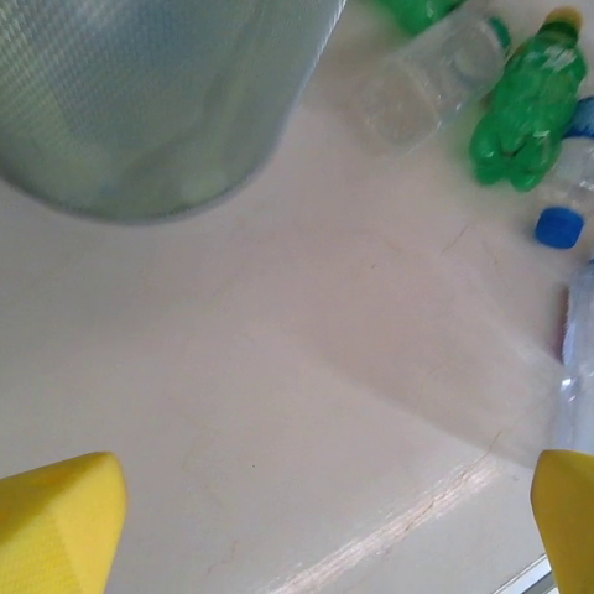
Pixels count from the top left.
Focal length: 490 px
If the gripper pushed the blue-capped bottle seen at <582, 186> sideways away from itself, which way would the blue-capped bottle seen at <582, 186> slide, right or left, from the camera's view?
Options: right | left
right
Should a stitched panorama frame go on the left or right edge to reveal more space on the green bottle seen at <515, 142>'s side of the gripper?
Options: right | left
right
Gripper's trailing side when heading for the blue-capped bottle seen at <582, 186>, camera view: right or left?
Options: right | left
left
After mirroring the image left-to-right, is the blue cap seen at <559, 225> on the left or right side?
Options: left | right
left
